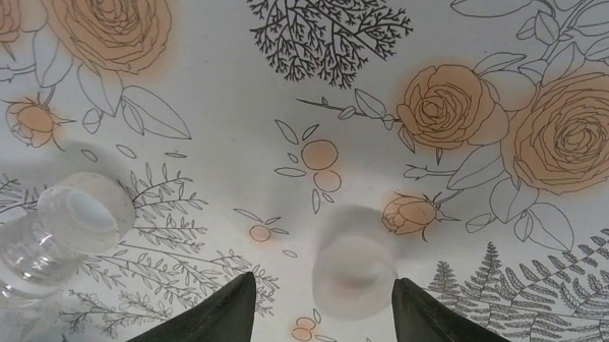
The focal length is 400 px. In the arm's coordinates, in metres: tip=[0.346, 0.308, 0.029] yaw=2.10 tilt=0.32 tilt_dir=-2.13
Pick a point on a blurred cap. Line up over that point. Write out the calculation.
Blurred cap: at (353, 278)
Where the gripper would land: (328, 258)
Gap right in the picture: about 0.011 m
Gap up in the picture: about -0.010 m
Picture right, in the arm's axes = (cos(yaw), sin(yaw)) = (cos(2.10), sin(2.10)) = (-0.505, 0.863)
Picture up, in the arm's axes = (-sin(yaw), cos(yaw)) = (-0.863, -0.505)
Move = gap right * picture right + gap up * picture up = 0.011 * (-0.505, 0.863) + (-0.010) * (-0.863, -0.505) = (0.003, 0.015) m
New position = tip + move = (0.346, 0.308) + (0.003, 0.015) = (0.349, 0.323) m
Distance to move = sqrt(0.003^2 + 0.015^2) = 0.015 m
Lined up before the move (within 0.02 m)? 0.015 < 0.02, so yes
